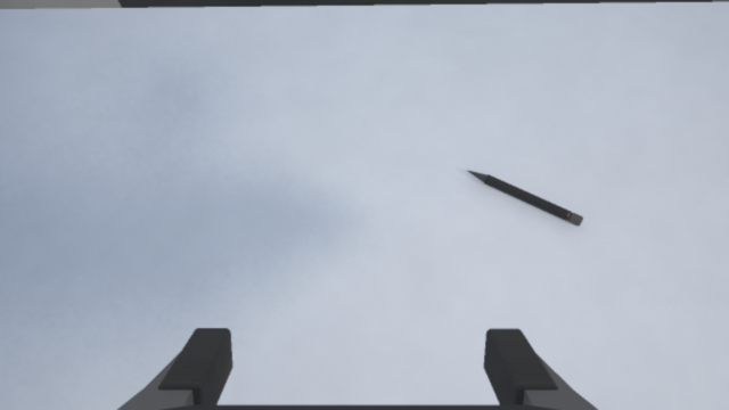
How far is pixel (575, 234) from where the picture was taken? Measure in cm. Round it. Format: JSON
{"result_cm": 35}
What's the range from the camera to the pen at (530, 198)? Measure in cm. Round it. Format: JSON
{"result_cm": 35}
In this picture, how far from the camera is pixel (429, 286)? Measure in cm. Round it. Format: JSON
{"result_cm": 33}
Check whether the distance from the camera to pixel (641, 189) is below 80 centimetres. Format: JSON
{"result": true}
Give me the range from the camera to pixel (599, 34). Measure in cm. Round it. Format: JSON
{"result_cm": 45}
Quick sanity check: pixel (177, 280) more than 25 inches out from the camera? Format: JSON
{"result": false}
